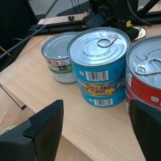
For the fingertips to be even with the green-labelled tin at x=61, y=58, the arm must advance 0.156 m.
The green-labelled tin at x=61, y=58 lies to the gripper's left.
